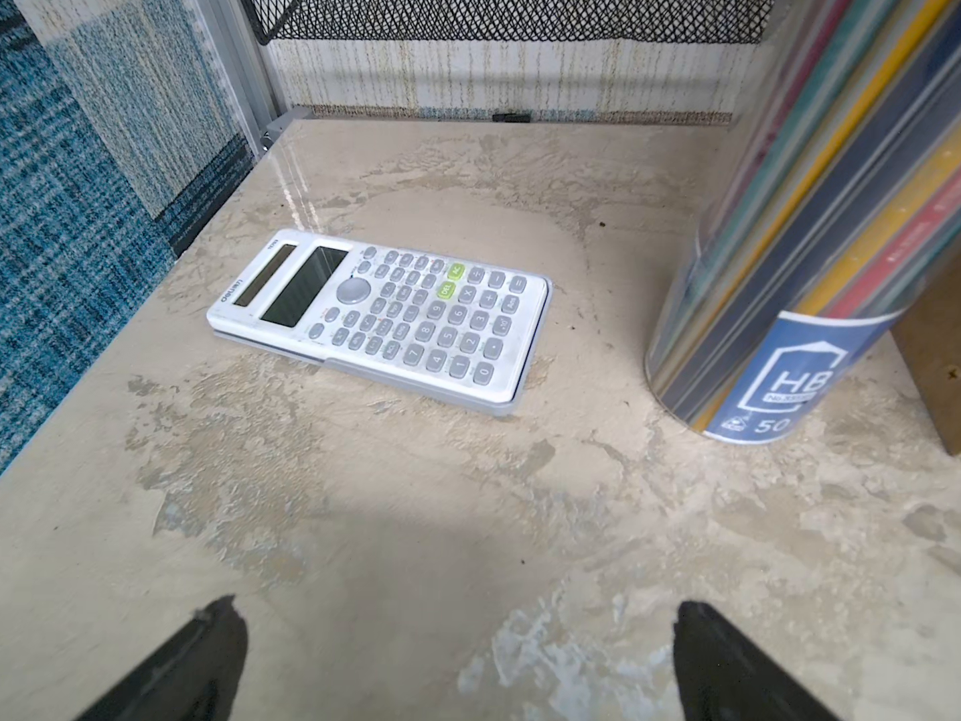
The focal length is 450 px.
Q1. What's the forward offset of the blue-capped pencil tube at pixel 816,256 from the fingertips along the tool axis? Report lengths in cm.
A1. Still 6.1 centimeters.

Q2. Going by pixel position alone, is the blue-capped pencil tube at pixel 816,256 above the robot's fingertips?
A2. Yes.

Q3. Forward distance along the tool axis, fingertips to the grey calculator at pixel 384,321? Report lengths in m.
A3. Approx. 0.149 meters.

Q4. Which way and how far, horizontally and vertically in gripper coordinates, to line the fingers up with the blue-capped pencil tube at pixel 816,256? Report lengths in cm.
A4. Move the gripper 9.7 centimeters to the right and 5.8 centimeters up.

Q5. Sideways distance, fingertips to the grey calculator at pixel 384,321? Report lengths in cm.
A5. It comes to 4.0 centimeters to the left.

